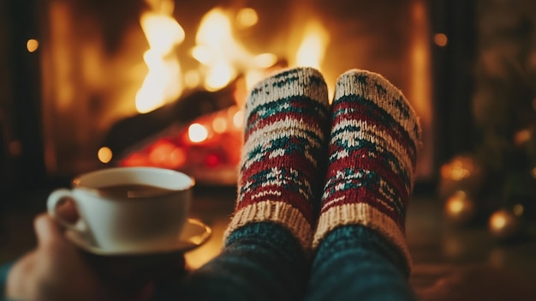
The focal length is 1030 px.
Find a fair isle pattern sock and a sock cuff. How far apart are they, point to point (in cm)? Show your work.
Fair isle pattern sock: at (370, 159), depth ≈ 124.5 cm
Sock cuff: at (363, 219), depth ≈ 109.7 cm
Gap in the image plane ≈ 6.7 cm
Depth gap = 124.5 − 109.7 = 14.8 cm
Straight-line distance = √(gap in the image plane² + depth gap²) = √(6.7² + 14.8²) = 16.2 cm
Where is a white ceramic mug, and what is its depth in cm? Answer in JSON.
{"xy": [128, 208], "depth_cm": 90.3}
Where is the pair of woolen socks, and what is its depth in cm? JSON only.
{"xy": [349, 155], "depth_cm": 125.4}
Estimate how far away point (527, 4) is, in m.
1.738
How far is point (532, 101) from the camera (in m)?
1.719
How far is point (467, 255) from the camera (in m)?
1.631
